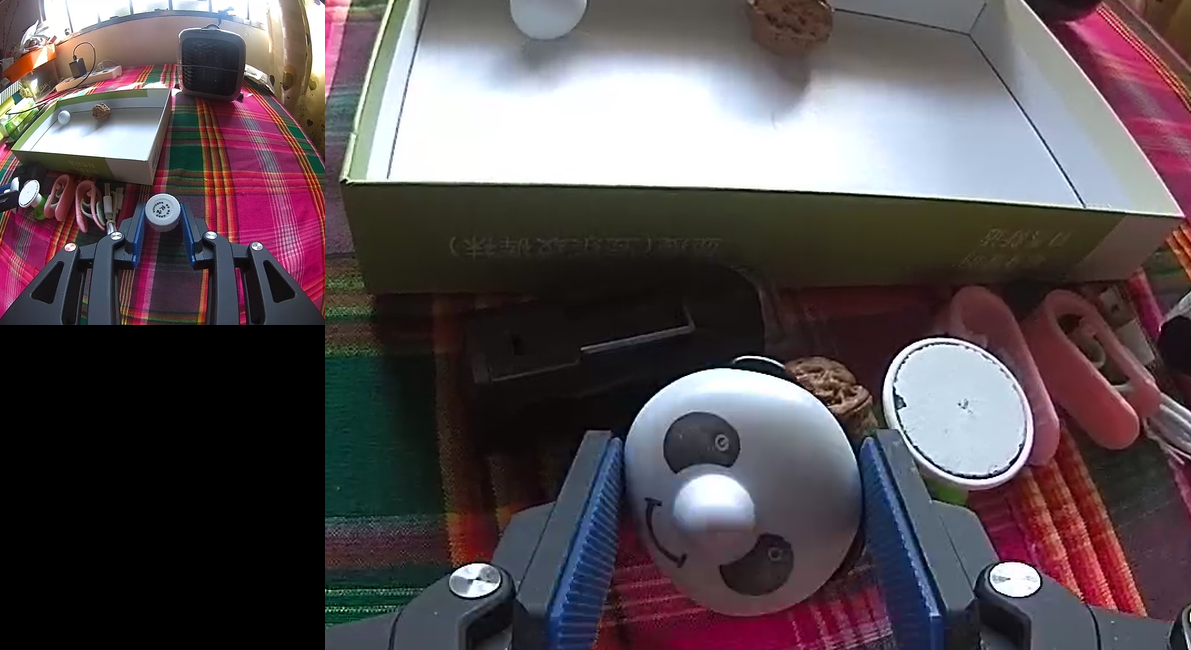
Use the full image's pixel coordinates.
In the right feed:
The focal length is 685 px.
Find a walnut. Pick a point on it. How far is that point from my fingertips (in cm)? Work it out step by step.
Where the fingertips would meet: pixel (739, 452), depth ~ 13.1 cm
Walnut: pixel (791, 14), depth ~ 22.2 cm
Ahead = object depth - fingertip depth = 22.2 - 13.1 = 9.1 cm
Right of the fingertips ~ 1.7 cm
Down from the fingertips ~ -12.4 cm
Distance = sqrt(ahead**2 + right**2 + down**2) = sqrt(9.1**2 + 1.7**2 + (-12.4)**2) = 15.5 cm
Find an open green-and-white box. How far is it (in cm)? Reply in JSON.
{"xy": [743, 231], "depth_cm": 14.6}
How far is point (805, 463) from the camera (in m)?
0.11
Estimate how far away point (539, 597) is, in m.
0.07
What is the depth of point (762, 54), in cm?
23.7
